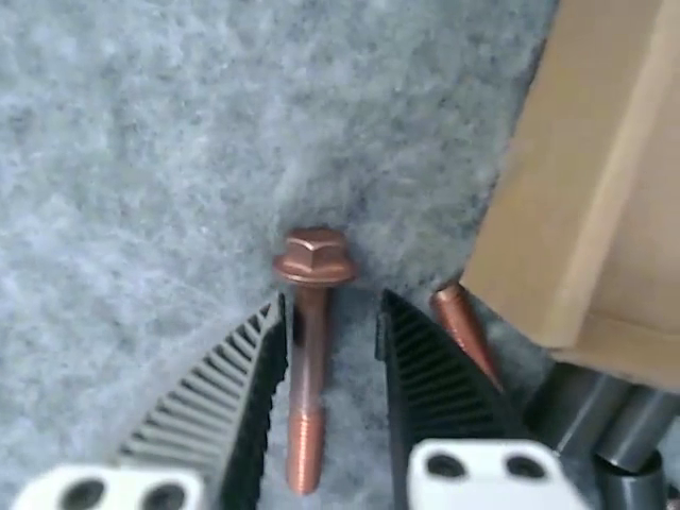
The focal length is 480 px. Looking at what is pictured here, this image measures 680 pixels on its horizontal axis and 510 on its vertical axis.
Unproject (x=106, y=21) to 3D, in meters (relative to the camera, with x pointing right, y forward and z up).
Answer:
(-0.049, 0.102, 0.050)

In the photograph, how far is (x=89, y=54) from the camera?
4.07 inches

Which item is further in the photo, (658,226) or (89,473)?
(658,226)

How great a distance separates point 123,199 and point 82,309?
30 mm

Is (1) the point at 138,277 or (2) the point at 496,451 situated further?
(1) the point at 138,277

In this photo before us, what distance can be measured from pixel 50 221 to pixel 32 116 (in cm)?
2.4

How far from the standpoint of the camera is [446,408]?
0.292 ft

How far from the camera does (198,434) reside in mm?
82

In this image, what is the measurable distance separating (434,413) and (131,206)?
0.081m

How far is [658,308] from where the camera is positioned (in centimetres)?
12.1

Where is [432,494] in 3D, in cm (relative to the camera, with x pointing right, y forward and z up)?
(1.3, 6.9, -3.4)

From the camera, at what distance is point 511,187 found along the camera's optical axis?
0.105 m

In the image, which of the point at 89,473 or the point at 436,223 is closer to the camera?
the point at 89,473

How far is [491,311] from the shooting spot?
0.121 metres

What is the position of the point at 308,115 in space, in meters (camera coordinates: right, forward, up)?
(-0.007, 0.108, 0.033)

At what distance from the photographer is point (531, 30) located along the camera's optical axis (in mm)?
105

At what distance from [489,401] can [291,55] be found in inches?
3.23

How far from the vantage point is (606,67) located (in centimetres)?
8.0

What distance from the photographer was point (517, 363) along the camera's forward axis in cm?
12.5

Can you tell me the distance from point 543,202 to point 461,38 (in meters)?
0.042

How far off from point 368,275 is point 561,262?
1.90 inches
